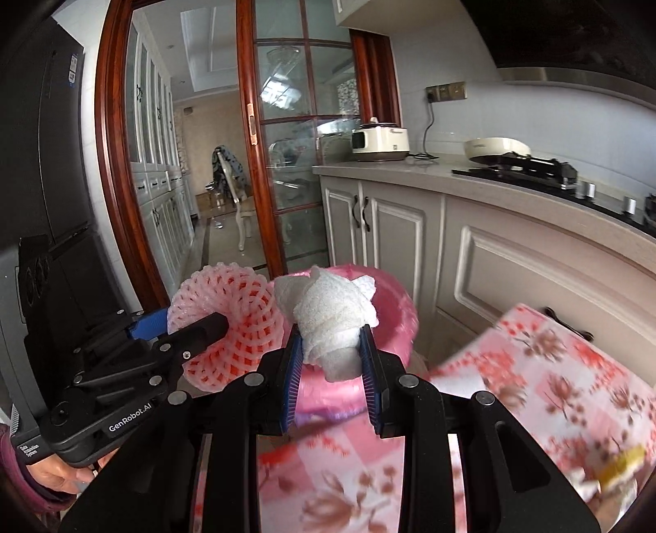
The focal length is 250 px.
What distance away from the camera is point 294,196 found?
1356mm

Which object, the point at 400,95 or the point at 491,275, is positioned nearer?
the point at 491,275

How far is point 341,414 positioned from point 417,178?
548mm

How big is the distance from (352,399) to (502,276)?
0.418 meters

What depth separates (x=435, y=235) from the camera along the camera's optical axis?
616 millimetres

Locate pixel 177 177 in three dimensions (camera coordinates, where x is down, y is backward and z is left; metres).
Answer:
(-1.145, -2.548, 1.869)

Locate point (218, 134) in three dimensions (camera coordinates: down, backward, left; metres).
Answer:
(-2.922, -4.464, 2.379)

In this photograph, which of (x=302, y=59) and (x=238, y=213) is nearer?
(x=302, y=59)

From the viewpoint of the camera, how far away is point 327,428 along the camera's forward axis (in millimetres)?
249

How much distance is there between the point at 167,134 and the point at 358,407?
3233 mm

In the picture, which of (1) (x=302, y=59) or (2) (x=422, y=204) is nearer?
(2) (x=422, y=204)

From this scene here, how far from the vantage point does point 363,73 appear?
3.760 ft

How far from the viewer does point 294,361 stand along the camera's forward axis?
94 millimetres

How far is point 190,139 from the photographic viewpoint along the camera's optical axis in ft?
13.766

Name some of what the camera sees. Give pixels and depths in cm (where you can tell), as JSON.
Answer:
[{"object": "tabletop", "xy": [554, 369]}, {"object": "pink bag", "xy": [394, 312], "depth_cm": 32.4}, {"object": "foam net", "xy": [233, 319]}]

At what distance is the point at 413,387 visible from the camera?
0.239 feet

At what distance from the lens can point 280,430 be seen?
65mm

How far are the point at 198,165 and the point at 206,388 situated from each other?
566.7cm
